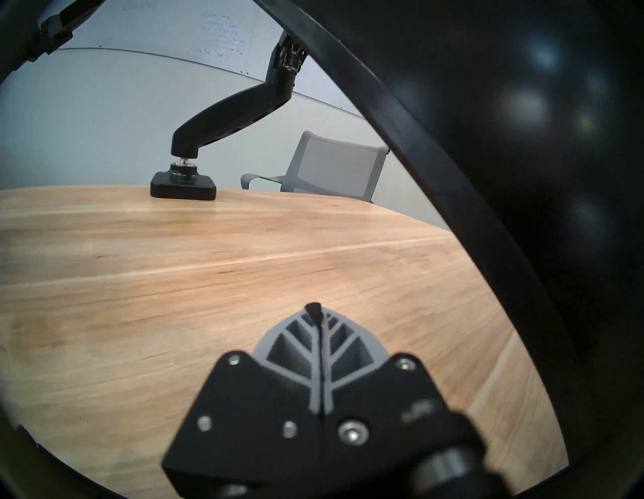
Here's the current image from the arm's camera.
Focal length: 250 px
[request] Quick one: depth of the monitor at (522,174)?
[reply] 0.067 metres.
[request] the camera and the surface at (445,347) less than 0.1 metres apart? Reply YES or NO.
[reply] NO.
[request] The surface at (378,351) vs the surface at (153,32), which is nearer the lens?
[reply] The surface at (378,351).
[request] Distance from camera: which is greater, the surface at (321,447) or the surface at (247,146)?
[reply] The surface at (247,146).
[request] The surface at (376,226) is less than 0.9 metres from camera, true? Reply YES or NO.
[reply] YES.
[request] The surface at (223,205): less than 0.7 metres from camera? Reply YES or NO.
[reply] YES.
